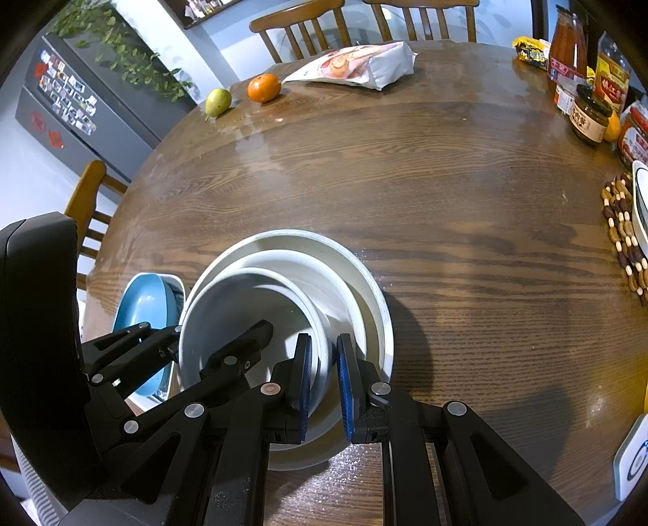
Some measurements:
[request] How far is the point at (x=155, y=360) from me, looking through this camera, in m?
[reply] Roughly 0.113 m from the viewpoint.
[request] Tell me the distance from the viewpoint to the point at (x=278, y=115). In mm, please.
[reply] Maybe 327 mm.
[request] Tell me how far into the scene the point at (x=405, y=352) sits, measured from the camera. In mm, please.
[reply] The camera is 156 mm from the point at (x=405, y=352).
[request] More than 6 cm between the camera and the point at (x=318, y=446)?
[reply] yes
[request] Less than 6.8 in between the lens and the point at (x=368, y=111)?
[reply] no
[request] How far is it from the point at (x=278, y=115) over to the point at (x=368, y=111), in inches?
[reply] Looks like 5.9 in.
